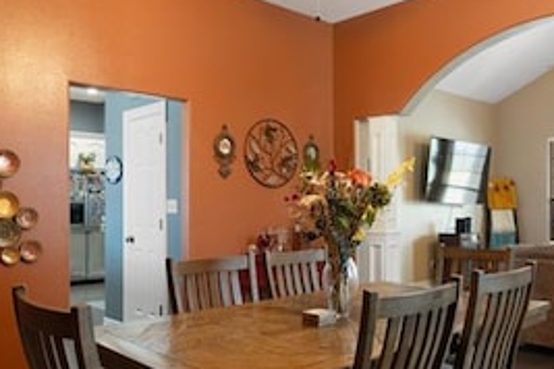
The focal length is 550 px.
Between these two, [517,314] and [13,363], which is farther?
[13,363]

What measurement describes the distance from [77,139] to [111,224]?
10.4ft

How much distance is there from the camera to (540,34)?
295 inches

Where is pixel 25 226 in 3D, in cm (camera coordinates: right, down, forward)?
(-161, 28, 372)

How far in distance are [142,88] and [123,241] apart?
6.43 feet

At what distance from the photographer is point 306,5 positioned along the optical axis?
520 cm

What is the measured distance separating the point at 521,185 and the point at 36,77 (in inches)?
298

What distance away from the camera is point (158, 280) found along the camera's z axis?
4897mm

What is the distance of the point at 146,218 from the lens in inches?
203

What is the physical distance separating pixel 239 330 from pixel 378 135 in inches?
132

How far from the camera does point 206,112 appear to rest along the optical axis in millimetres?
4665

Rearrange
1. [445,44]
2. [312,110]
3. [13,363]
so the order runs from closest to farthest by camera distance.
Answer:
[13,363]
[445,44]
[312,110]

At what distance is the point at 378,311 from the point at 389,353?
0.20 metres

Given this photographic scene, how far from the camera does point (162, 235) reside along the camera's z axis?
4.89 m

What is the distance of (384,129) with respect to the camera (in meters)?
5.17

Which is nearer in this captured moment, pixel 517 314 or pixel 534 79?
pixel 517 314

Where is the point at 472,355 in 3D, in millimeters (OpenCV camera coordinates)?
(771, 673, 2085)

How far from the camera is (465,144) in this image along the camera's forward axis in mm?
8002

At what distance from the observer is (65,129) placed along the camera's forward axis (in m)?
3.92

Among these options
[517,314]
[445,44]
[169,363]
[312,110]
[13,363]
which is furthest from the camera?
[312,110]

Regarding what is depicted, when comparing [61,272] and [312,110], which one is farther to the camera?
[312,110]

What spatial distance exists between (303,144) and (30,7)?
2.56 m

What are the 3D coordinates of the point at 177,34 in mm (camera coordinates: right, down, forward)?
(-770, -1192, 4495)
